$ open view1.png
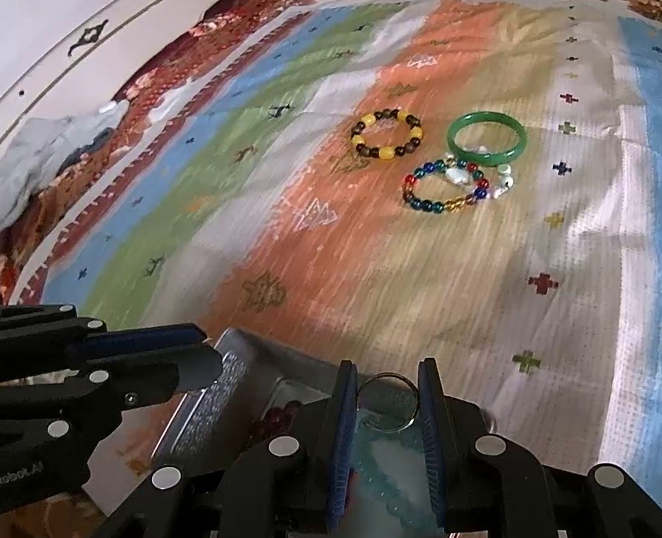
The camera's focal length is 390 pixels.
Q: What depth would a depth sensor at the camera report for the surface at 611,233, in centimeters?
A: 22.3cm
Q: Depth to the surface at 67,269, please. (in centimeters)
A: 42.2cm
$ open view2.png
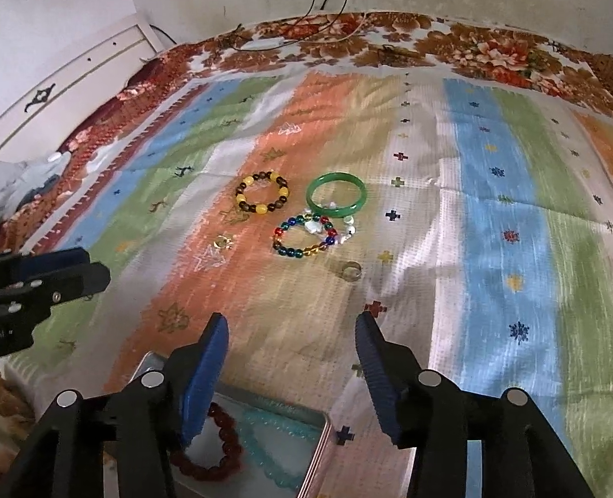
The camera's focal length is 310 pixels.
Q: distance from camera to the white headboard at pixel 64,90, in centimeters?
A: 70.7cm
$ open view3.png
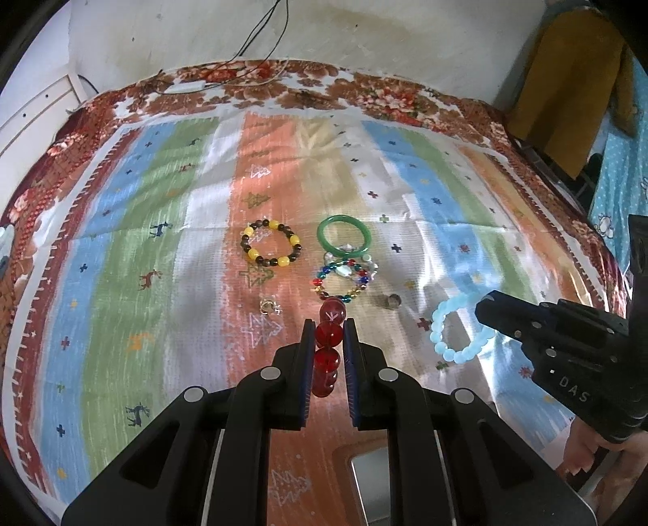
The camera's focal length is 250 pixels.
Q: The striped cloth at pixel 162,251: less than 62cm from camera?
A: yes
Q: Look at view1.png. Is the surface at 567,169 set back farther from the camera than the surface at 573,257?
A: yes
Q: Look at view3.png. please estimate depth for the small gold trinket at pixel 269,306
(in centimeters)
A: 26.6cm
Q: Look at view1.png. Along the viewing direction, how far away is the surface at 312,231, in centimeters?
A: 31.8cm
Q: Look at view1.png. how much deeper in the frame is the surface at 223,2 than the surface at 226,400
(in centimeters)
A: 74.6cm
